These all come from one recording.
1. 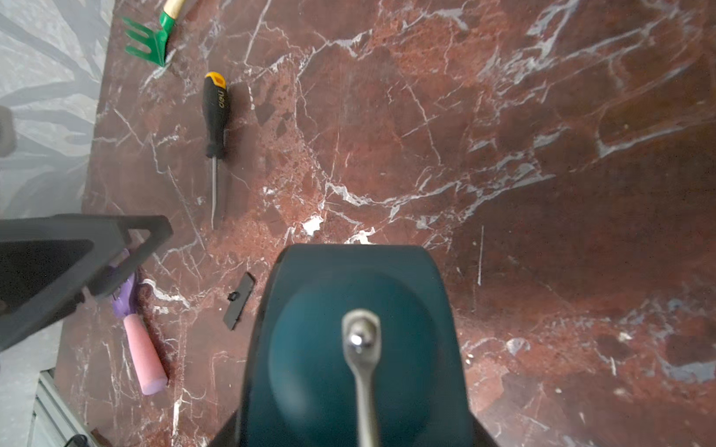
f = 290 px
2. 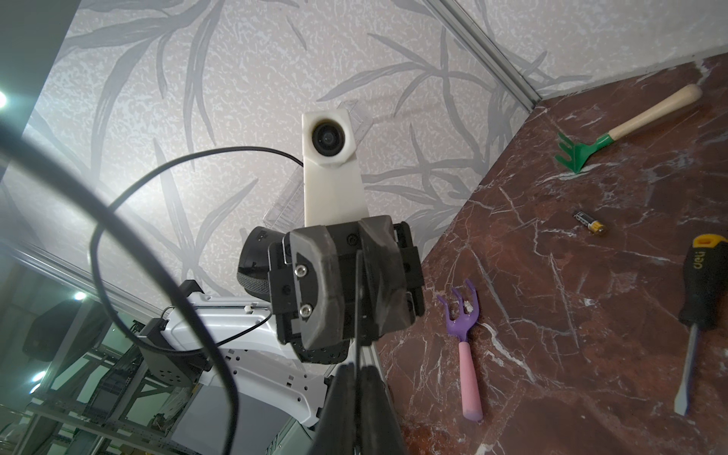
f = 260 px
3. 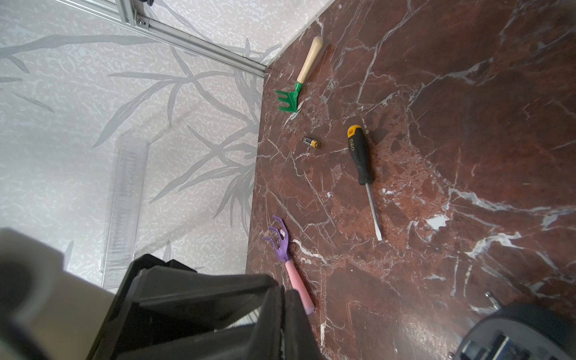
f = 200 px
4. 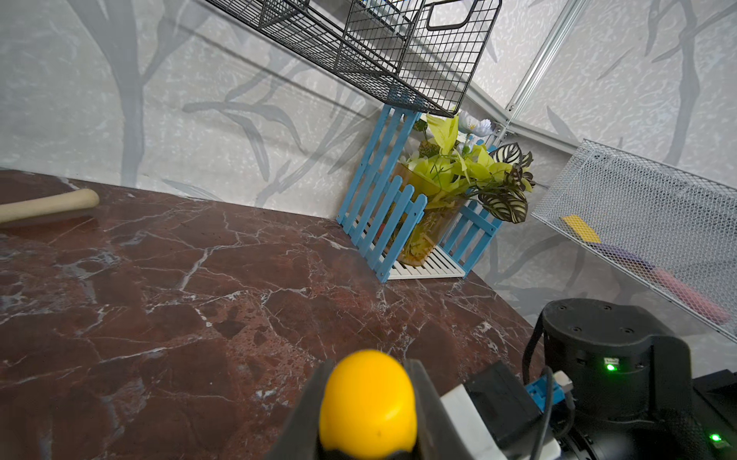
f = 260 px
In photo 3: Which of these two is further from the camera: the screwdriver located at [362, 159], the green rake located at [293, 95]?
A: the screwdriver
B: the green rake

B: the green rake

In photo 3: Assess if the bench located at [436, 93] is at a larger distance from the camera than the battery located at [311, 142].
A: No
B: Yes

A: No

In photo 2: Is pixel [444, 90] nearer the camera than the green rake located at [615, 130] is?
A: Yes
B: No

B: No

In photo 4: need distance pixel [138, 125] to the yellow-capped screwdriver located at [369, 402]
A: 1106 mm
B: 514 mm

B: 514 mm

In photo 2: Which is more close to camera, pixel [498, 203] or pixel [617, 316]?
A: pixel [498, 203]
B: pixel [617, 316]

B: pixel [617, 316]

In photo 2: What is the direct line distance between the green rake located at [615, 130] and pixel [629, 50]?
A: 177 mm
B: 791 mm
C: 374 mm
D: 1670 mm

A: 177 mm

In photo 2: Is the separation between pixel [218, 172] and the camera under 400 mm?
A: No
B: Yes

A: No

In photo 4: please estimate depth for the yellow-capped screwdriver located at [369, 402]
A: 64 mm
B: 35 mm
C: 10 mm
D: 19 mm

A: 64 mm

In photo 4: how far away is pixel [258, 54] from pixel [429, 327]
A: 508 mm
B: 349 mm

A: 508 mm

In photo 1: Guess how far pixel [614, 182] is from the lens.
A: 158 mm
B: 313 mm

A: 158 mm

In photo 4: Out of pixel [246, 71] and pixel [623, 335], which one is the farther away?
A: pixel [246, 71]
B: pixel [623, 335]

A: pixel [246, 71]

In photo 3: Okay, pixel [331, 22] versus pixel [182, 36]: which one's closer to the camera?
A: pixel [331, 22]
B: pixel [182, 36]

A: pixel [331, 22]

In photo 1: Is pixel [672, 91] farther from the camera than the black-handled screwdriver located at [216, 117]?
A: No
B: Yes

A: No

